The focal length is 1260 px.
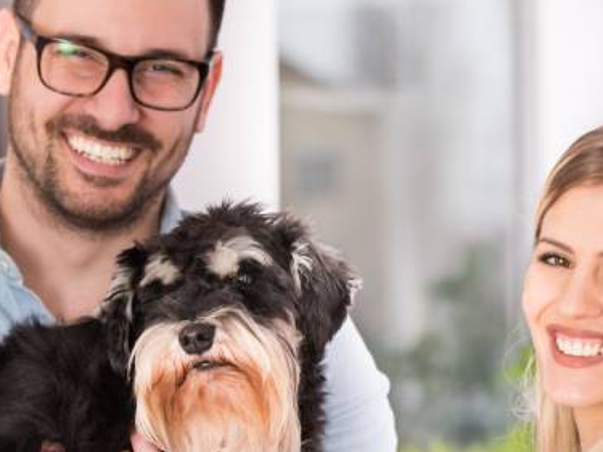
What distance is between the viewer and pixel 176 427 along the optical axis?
1.84 meters

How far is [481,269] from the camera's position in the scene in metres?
4.75

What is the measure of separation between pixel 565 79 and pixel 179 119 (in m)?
2.52

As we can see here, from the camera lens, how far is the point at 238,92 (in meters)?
3.38

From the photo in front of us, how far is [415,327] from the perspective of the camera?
4.67m

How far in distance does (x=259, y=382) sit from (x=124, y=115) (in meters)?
0.55

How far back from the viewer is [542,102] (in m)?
4.47

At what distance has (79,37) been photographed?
2115mm

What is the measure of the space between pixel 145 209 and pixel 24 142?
23cm

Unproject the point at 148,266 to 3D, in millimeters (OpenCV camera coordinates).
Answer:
(-231, 61, 1902)

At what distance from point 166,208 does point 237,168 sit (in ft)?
3.31

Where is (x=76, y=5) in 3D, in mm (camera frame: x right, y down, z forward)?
(-374, -365, 2124)

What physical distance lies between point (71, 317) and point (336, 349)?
0.47 m

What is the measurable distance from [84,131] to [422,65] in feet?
9.20

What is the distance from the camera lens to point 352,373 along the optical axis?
2.26 m

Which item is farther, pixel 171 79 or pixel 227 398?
pixel 171 79

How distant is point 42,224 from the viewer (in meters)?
2.19

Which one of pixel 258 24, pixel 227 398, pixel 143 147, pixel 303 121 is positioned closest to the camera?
pixel 227 398

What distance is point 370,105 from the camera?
4658mm

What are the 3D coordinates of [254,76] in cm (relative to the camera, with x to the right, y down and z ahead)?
(-13, -40, 342)

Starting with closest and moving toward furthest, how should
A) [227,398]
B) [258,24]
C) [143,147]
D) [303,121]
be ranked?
[227,398]
[143,147]
[258,24]
[303,121]

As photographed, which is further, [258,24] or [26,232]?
[258,24]

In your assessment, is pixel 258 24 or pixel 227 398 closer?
pixel 227 398
